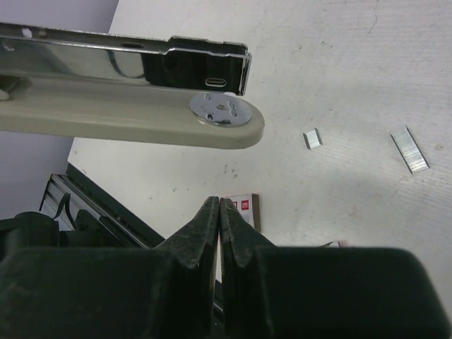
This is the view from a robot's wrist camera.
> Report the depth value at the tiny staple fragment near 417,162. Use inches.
8.2 in
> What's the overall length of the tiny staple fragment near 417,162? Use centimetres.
3.4 cm
